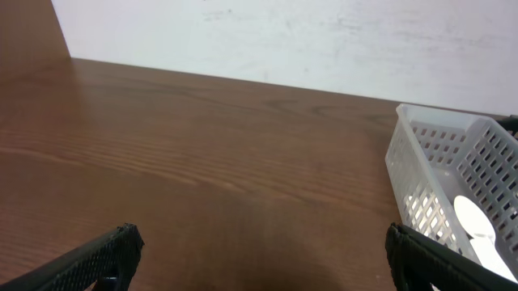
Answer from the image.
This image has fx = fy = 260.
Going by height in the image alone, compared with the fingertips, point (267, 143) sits higher.
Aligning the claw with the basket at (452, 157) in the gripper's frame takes 11.2 in right and 4.4 in down.
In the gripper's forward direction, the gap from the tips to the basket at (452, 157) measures 10.6 in.
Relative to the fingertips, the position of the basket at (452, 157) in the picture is higher.
